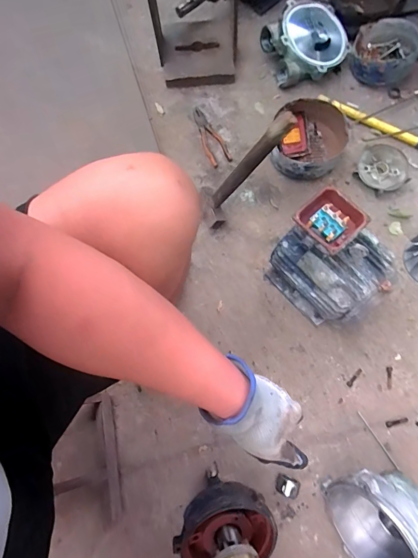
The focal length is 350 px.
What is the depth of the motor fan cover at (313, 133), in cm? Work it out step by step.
Edge pixels: (309, 98), (309, 180)
Physical span parallel to the image plane ≈ 21.3 cm
Span in pixels = 180 - 98 = 82 px
Distance from the camera = focal length · physical span / span in pixels = 350 · 21.3 / 82 = 90.9 cm
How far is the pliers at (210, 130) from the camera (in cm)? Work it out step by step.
Edge pixels: (193, 109), (217, 166)
Physical span parallel to the image plane ≈ 17.2 cm
Span in pixels = √((217 - 193)² + (166 - 109)²) = 62 px
Distance from the camera = focal length · physical span / span in pixels = 350 · 17.2 / 62 = 97.1 cm
